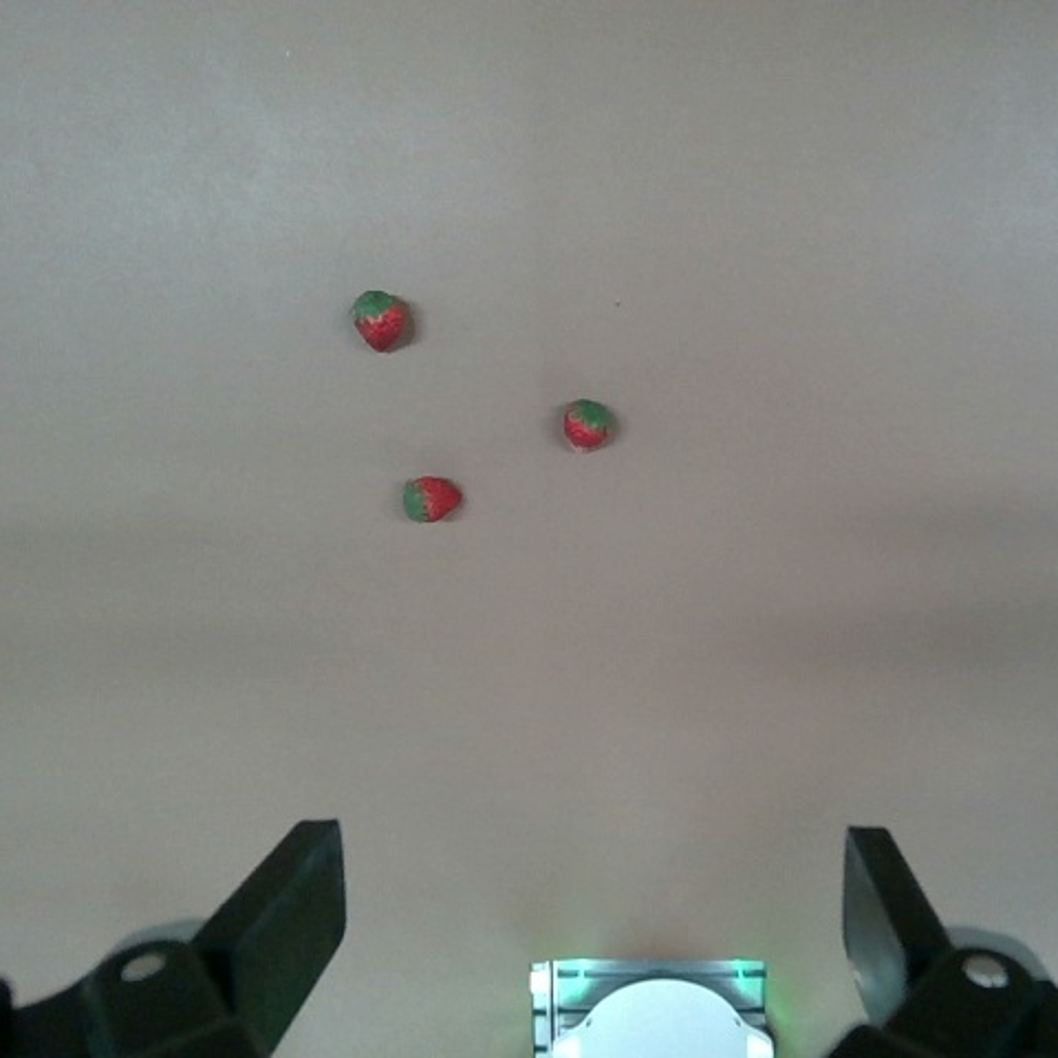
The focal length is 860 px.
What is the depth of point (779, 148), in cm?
54.3
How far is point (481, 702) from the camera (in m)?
0.647
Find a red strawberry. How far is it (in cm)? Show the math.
Pixel: (380, 318)
Edge pixels: (359, 297), (399, 338)
Apparent size = sqrt((399 - 359)^2 + (338 - 297)^2) = 57 px
Actual size ≈ 3.5 cm
Distance from the camera = focal length * actual size / apparent size = 860 * 3.5 / 57 = 52.8 cm
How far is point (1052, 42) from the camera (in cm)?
52.9
